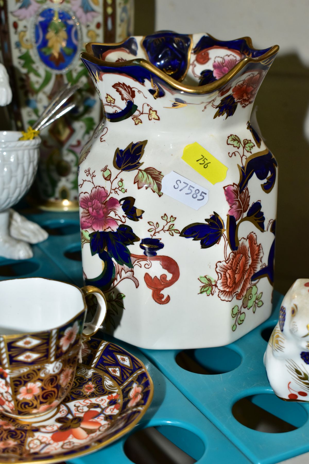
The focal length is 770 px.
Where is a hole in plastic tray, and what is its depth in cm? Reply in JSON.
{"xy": [209, 360], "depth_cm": 48.4}
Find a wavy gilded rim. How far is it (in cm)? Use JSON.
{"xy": [173, 81], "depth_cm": 37.7}
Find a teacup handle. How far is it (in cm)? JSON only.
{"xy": [98, 312], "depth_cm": 40.0}
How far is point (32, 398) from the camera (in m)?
0.359
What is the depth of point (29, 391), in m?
0.357
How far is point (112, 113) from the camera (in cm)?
41.6
